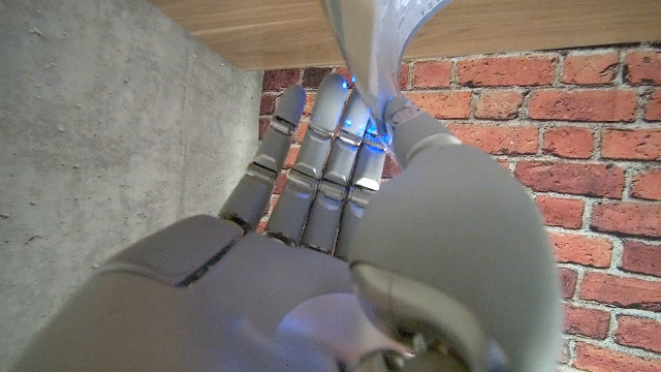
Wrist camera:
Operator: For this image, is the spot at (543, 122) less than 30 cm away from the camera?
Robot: no
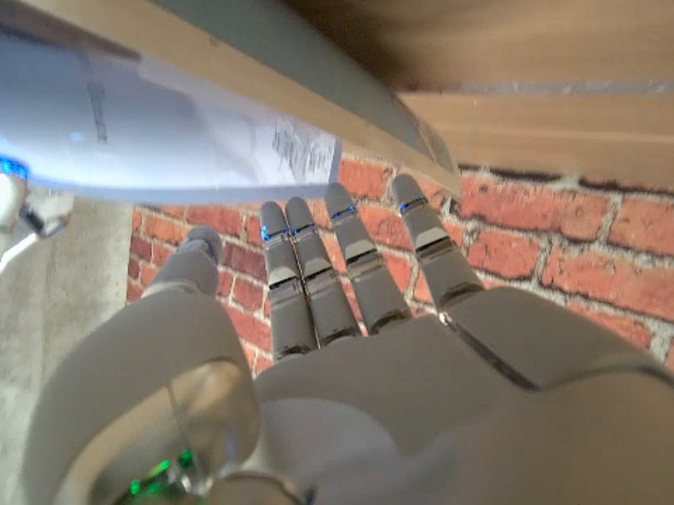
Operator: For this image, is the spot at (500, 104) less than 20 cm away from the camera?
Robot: no
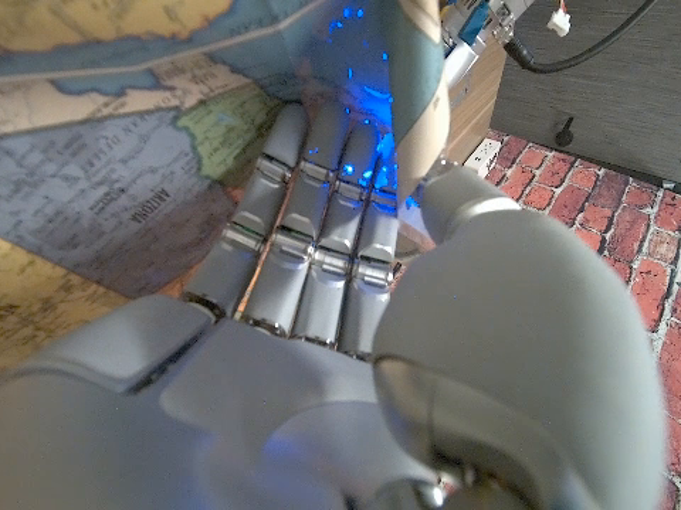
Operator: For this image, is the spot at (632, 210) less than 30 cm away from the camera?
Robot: no
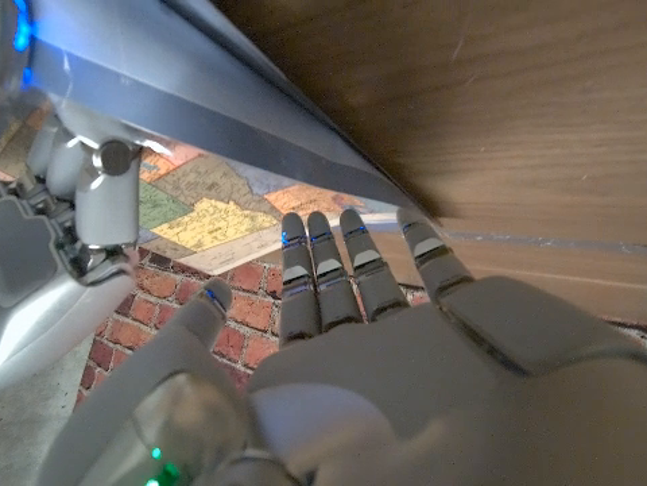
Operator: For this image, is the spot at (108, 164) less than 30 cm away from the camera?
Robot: yes
